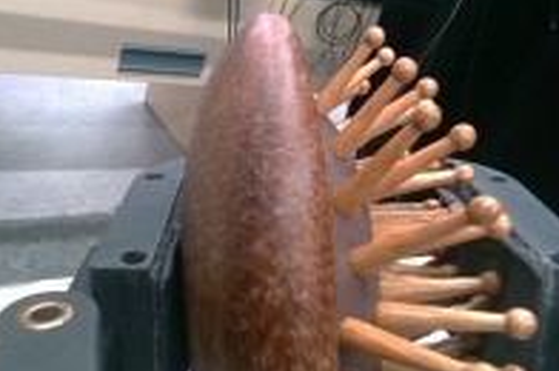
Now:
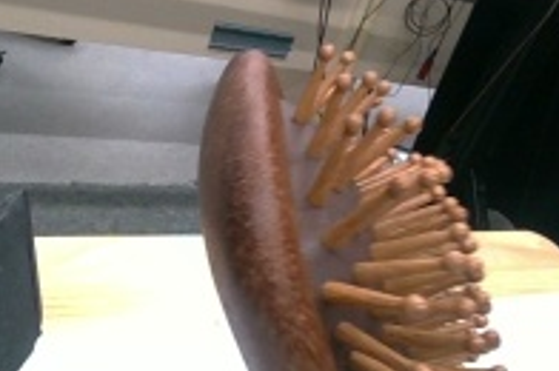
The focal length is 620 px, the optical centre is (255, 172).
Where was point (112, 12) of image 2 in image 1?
[12, 40]
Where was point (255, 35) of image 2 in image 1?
[166, 55]
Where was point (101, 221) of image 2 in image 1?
[16, 259]
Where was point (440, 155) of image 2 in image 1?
hidden
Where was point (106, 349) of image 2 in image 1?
out of view
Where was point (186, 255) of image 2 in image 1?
hidden
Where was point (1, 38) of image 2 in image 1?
out of view
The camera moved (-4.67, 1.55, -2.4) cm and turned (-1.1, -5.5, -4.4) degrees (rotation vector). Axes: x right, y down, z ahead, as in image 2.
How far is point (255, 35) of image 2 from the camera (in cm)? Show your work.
In image 1: (166, 55)
Lens distortion: small
With the camera's turn undone = (166, 55) rotated by (1.1, 5.5, 4.4) degrees = (235, 39)
Shift in x = 235 - 255 = -20 px
Pixels from centre = 235 - 255 = -20 px
Depth = (focal length × move right - pixels from centre × move ahead) / shift = (620 × (-4.67) - (-20) × (-2.4)) / (-20) = (-2895.4 - 48) / (-20) = -2943.4 / (-20) = 147.2 cm
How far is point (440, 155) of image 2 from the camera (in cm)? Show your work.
In image 1: hidden, so can't triangulate
Depth ≈ 145.7 cm
